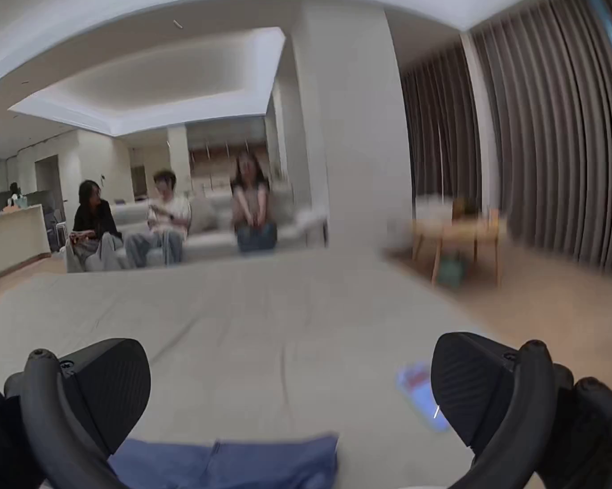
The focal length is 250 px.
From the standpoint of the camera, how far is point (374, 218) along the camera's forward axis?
7.027 feet

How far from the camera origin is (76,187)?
11.526 feet

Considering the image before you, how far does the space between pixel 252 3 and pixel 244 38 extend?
4.128 ft

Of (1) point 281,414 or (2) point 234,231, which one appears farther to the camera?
(2) point 234,231

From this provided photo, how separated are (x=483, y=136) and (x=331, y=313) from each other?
295.8cm

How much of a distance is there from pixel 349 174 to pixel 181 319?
1698mm

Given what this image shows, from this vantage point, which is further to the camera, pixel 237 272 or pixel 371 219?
pixel 371 219

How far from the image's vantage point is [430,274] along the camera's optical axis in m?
1.92

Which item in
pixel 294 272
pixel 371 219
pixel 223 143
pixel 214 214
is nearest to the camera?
pixel 294 272

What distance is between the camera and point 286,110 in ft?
11.79

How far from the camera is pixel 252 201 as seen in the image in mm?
2222

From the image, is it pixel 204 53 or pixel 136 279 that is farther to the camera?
pixel 204 53

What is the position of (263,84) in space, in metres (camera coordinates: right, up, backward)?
(-0.760, 3.011, -4.087)

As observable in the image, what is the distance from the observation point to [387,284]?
80.7cm

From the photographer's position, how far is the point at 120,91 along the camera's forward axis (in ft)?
9.70

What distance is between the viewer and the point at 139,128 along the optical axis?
4617 millimetres

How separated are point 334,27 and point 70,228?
569.3 centimetres

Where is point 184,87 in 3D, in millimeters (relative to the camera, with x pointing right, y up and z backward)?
(-2194, 2822, -3639)

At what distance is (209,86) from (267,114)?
1634 mm

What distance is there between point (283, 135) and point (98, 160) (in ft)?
13.95

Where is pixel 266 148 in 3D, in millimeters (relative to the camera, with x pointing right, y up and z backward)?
(-905, 2234, -5554)

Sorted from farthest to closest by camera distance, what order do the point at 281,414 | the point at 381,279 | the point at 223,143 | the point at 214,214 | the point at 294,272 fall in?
the point at 223,143, the point at 214,214, the point at 294,272, the point at 381,279, the point at 281,414

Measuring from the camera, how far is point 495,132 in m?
2.23
